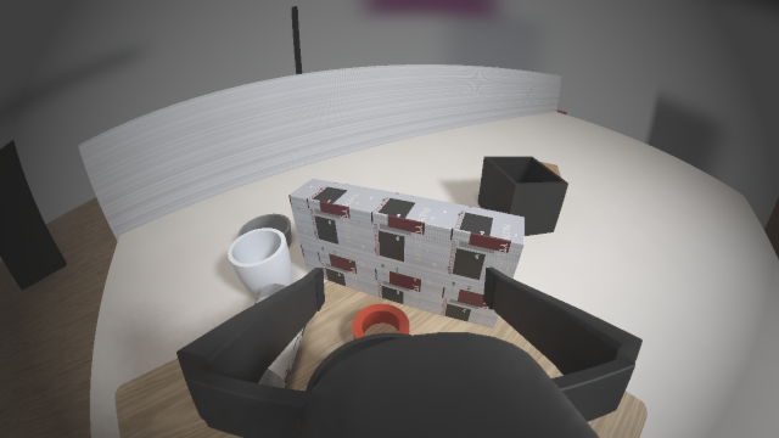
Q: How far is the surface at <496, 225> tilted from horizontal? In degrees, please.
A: 0°
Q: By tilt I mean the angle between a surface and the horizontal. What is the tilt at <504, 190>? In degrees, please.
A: 90°
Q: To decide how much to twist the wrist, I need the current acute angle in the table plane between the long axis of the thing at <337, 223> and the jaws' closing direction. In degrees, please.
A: 23°
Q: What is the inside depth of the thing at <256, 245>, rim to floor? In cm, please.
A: 6 cm
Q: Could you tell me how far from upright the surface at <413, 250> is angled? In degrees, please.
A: 0°
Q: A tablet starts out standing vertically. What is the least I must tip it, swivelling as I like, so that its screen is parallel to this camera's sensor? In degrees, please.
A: 33°
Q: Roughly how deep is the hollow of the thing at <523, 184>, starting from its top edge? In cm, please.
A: 7 cm
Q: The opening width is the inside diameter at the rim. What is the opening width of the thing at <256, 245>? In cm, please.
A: 5 cm
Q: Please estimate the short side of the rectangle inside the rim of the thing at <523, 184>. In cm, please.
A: 7 cm
